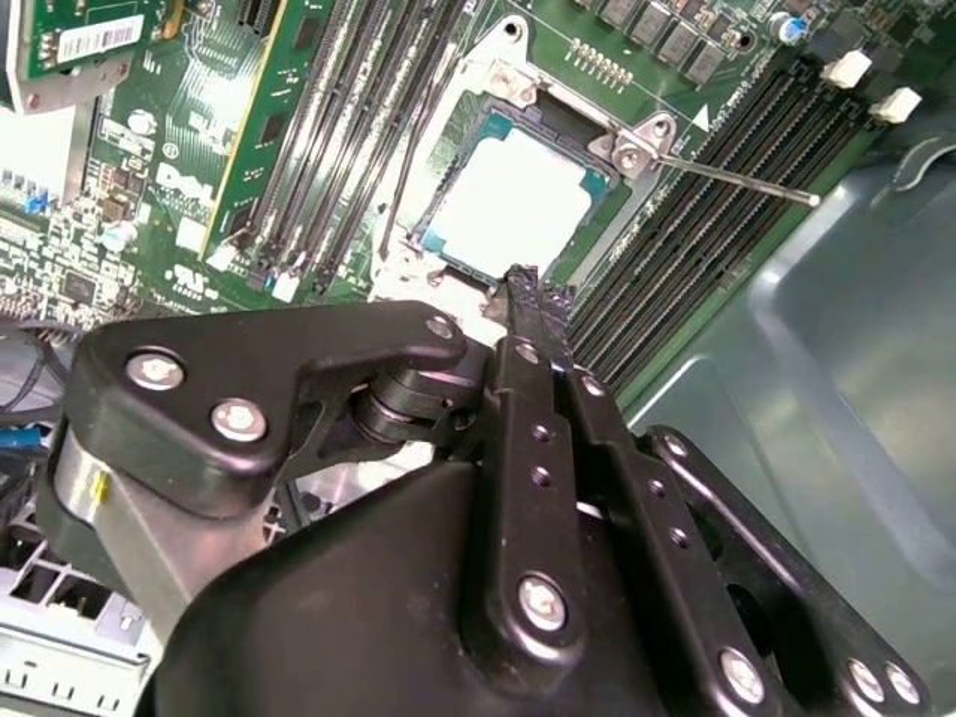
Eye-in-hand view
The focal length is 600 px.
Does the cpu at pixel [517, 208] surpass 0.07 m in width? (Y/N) N
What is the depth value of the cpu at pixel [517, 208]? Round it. approx. 0.20 m
